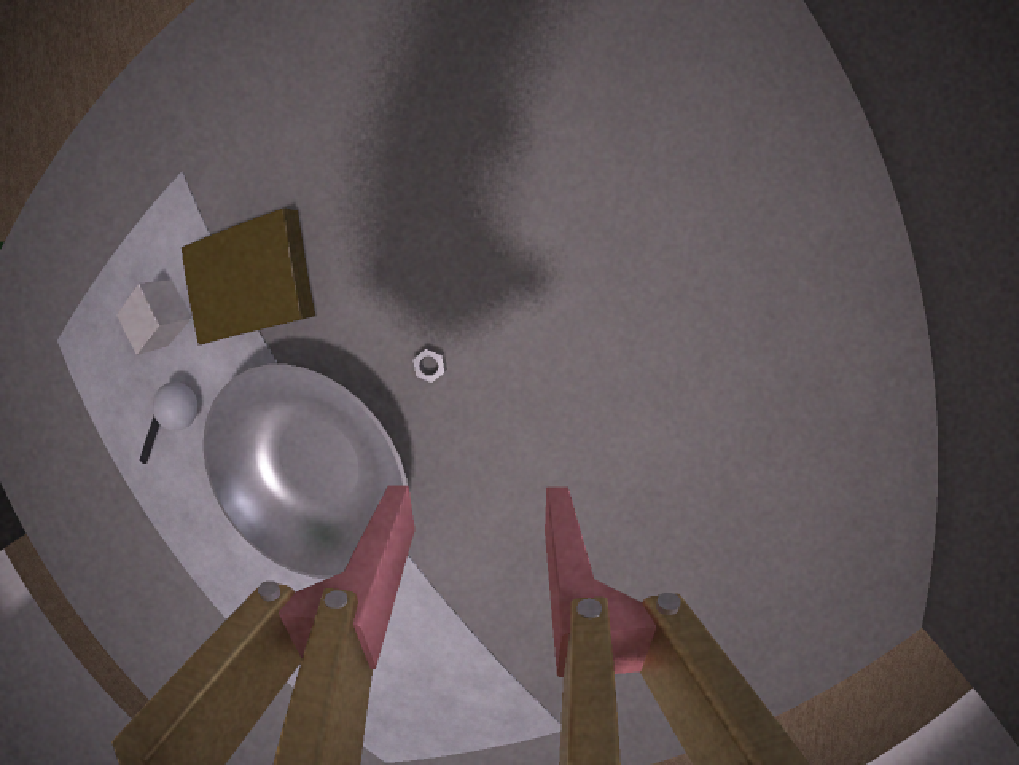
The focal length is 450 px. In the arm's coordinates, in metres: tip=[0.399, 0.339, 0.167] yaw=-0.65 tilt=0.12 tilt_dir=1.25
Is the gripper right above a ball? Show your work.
Ball: pixel (175, 405)
Spot straight below the gripper: (510, 367)
Offset right in the image ≈ -0.254 m
Offset up in the image ≈ -0.021 m
Image right, in the arm's axes = (cos(yaw), sin(yaw)) = (cos(-0.65), sin(-0.65)) = (0.796, -0.605)
Image up, in the arm's axes = (-sin(yaw), cos(yaw)) = (0.605, 0.796)
Move = offset right × image right + offset up × image up = -0.254 × (0.796, -0.605) + (-0.021) × (0.605, 0.796) = (-0.215, 0.137) m
Target = tip + move = (0.399, 0.339) + (-0.215, 0.137) = (0.184, 0.476) m
Length of the move = √((-0.215)² + 0.137²) = 0.255 m
Lined up (within 0.02 m)? 0.255 ≥ 0.02, so no
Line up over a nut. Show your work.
Nut: pixel (424, 372)
Spot straight below the gripper: (510, 367)
Offset right in the image ≈ -0.057 m
Offset up in the image ≈ -0.002 m
Image right, in the arm's axes = (cos(yaw), sin(yaw)) = (cos(-0.65), sin(-0.65)) = (0.796, -0.605)
Image up, in the arm's axes = (-sin(yaw), cos(yaw)) = (0.605, 0.796)
Move = offset right × image right + offset up × image up = -0.057 × (0.796, -0.605) + (-0.002) × (0.605, 0.796) = (-0.047, 0.033) m
Target = tip + move = (0.399, 0.339) + (-0.047, 0.033) = (0.352, 0.372) m
Length of the move = √((-0.047)² + 0.033²) = 0.057 m
Lined up already (within 0.02 m)? 0.057 ≥ 0.02, so no
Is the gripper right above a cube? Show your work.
Cube: pixel (153, 316)
Spot straight below the gripper: (510, 367)
Offset right in the image ≈ -0.260 m
Offset up in the image ≈ 0.049 m
Image right, in the arm's axes = (cos(yaw), sin(yaw)) = (cos(-0.65), sin(-0.65)) = (0.796, -0.605)
Image up, in the arm's axes = (-sin(yaw), cos(yaw)) = (0.605, 0.796)
Move = offset right × image right + offset up × image up = -0.260 × (0.796, -0.605) + 0.049 × (0.605, 0.796) = (-0.177, 0.196) m
Target = tip + move = (0.399, 0.339) + (-0.177, 0.196) = (0.222, 0.535) m
Length of the move = √((-0.177)² + 0.196²) = 0.264 m
Lined up (within 0.02 m)? 0.264 ≥ 0.02, so no
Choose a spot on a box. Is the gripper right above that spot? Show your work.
Box: pixel (249, 278)
Spot straight below the gripper: (510, 367)
Offset right in the image ≈ -0.176 m
Offset up in the image ≈ 0.067 m
Image right, in the arm's axes = (cos(yaw), sin(yaw)) = (cos(-0.65), sin(-0.65)) = (0.796, -0.605)
Image up, in the arm's axes = (-sin(yaw), cos(yaw)) = (0.605, 0.796)
Move = offset right × image right + offset up × image up = -0.176 × (0.796, -0.605) + 0.067 × (0.605, 0.796) = (-0.100, 0.160) m
Target = tip + move = (0.399, 0.339) + (-0.100, 0.160) = (0.299, 0.499) m
Length of the move = √((-0.100)² + 0.160²) = 0.189 m
Lined up (within 0.02 m)? 0.189 ≥ 0.02, so no
